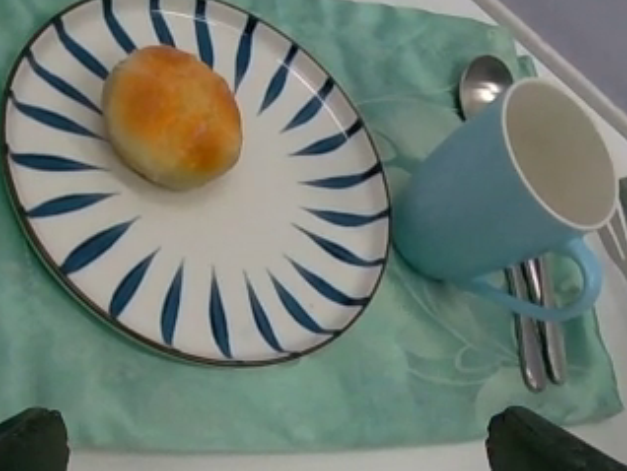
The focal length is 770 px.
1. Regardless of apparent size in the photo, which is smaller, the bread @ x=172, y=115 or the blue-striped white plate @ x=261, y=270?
The bread
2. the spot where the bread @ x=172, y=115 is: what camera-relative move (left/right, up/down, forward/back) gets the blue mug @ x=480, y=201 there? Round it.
Left by 6 in, then up by 1 in, then back by 2 in
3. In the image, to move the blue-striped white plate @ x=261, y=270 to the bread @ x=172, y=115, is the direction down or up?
Up
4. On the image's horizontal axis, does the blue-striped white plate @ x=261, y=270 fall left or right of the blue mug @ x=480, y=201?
Left
